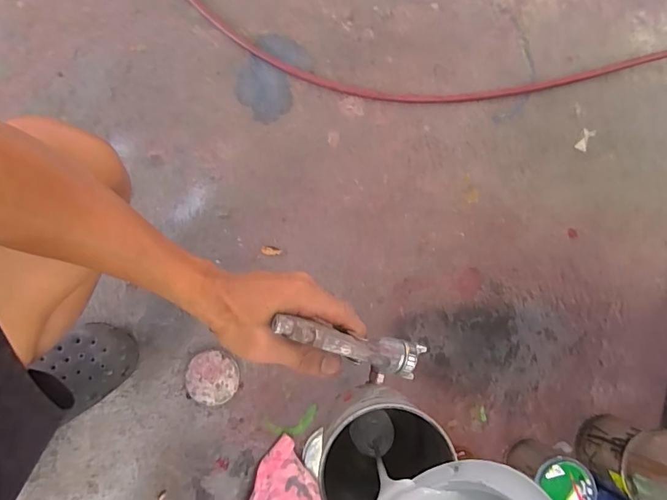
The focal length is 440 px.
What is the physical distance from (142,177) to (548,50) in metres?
0.71

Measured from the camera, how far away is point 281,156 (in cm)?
70.6

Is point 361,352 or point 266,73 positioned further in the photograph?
point 266,73

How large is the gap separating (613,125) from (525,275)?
302 millimetres

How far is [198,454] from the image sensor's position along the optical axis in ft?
2.08

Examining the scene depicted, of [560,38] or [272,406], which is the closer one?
[272,406]

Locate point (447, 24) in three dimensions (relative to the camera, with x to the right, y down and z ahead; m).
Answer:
(0.200, -0.395, 0.767)

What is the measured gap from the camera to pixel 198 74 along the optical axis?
2.454 feet

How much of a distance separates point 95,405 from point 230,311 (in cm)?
42.4

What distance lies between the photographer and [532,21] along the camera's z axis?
759mm

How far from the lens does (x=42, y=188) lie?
0.32 meters

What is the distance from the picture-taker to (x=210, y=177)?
2.333ft

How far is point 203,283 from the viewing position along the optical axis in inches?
14.60

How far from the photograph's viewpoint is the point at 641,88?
0.74 meters

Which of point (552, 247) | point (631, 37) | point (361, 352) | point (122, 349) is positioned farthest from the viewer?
point (631, 37)

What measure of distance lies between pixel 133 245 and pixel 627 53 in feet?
2.77

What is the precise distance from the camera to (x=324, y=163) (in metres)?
0.70

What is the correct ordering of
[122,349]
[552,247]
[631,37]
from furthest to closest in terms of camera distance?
[631,37] → [552,247] → [122,349]

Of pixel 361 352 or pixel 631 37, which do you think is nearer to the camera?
pixel 361 352

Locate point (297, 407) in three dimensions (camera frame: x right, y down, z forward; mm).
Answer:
(-54, 234, 651)

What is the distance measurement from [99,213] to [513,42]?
0.72m

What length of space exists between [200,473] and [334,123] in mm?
571

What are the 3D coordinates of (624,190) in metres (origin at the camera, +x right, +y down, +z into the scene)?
(0.475, -0.098, 0.717)
